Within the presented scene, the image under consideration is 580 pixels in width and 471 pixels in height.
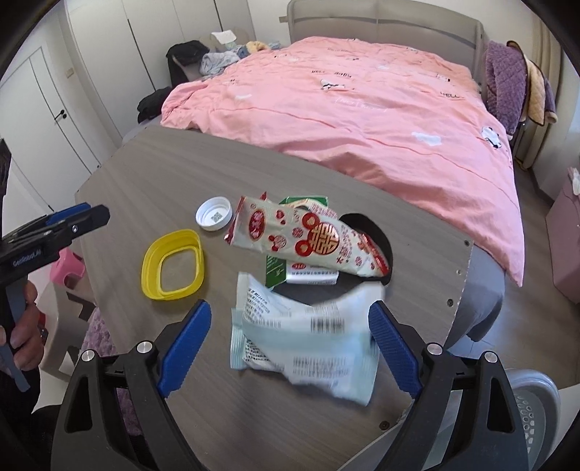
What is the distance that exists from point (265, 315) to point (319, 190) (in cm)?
15.2

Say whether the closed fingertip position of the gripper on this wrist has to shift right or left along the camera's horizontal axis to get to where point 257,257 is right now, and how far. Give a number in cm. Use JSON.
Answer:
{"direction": "left", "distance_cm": 3.1}

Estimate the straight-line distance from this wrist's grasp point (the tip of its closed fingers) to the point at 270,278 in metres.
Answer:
0.043

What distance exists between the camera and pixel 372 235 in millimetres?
171

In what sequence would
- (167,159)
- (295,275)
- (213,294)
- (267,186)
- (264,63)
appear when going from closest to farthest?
(295,275)
(213,294)
(267,186)
(167,159)
(264,63)

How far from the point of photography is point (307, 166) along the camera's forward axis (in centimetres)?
26.0

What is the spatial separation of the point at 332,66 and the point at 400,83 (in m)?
0.392

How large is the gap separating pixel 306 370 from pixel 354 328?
0.040 m

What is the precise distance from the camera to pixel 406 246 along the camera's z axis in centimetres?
18.3

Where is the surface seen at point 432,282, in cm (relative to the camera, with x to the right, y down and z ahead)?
(12.2, 3.4, 16.0)

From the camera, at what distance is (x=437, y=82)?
66.0cm

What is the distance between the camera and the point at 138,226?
0.253 meters

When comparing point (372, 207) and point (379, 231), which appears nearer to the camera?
point (379, 231)

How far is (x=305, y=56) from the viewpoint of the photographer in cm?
108.4

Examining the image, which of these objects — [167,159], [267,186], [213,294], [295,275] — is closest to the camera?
[295,275]

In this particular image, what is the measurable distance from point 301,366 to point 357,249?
0.288 feet

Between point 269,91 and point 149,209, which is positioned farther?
point 269,91

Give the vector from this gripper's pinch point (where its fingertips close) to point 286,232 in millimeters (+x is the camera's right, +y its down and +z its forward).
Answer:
(-3, -43, 13)

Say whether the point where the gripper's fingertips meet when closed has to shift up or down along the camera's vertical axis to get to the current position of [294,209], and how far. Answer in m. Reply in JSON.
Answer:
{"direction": "up", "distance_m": 0.057}

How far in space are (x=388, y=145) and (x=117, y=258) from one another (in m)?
0.523

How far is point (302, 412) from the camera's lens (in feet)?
0.406

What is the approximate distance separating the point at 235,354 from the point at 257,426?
0.199 feet

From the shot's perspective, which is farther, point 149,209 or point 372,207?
point 149,209

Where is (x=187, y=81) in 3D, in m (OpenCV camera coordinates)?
(-0.956, -1.497, 1.494)

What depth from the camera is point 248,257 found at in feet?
0.659

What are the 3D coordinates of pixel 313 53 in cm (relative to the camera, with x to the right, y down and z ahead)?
(16.1, -132.1, 113.3)

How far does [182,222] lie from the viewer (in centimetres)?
24.1
